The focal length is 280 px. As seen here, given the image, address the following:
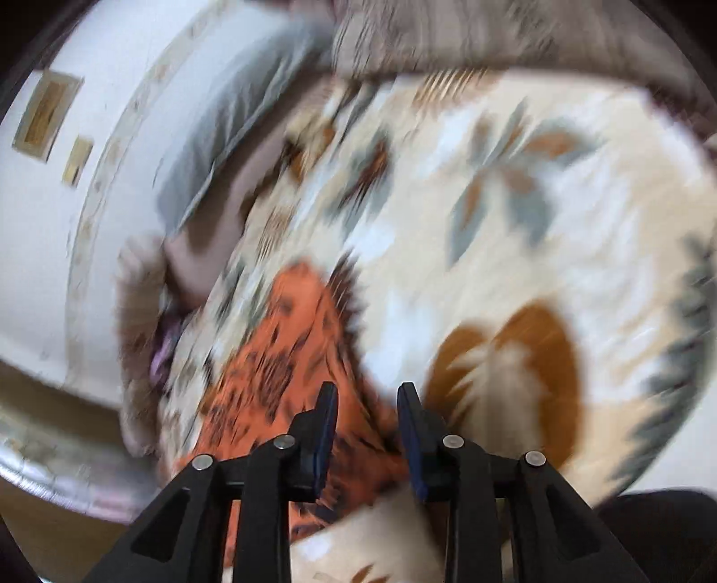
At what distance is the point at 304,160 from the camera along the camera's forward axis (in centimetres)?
45.4

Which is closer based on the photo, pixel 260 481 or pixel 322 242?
pixel 260 481

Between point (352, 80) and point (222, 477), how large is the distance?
2.124 feet

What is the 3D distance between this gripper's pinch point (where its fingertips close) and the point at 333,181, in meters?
0.33

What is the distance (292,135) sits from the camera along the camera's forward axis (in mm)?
446

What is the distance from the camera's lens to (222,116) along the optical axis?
37.6cm

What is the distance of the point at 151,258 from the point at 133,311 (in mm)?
133

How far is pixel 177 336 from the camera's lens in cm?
63.8

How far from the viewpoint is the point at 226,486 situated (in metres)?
0.07

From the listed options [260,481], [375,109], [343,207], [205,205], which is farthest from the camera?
[205,205]

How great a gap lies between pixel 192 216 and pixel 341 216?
0.39 m

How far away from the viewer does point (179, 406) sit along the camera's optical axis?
57.9 cm

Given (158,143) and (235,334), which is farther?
(158,143)

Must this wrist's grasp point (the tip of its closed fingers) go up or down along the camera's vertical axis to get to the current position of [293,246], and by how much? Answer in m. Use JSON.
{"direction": "up", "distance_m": 0.134}

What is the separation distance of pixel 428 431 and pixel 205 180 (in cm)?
58.9

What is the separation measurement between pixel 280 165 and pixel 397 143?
302 mm

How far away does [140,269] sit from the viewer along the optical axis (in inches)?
18.09

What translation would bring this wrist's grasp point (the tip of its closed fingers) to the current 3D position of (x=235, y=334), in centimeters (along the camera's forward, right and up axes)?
(30.1, -21.8, 0.5)

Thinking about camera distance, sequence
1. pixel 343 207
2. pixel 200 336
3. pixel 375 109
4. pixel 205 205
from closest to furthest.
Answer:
pixel 343 207
pixel 375 109
pixel 205 205
pixel 200 336

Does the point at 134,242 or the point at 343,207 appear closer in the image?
the point at 343,207

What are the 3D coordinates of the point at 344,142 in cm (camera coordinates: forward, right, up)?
(38.4, -3.1, 28.1)

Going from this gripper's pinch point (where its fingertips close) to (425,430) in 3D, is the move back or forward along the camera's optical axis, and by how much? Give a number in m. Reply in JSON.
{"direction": "back", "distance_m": 0.040}

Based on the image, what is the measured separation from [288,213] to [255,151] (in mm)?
202

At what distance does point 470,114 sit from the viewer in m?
0.22

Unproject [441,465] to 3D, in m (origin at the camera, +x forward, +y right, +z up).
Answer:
(0.076, 0.025, -0.048)

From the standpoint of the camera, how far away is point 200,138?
1.254 ft

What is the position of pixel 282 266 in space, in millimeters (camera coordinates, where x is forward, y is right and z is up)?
(371, -113, 69)
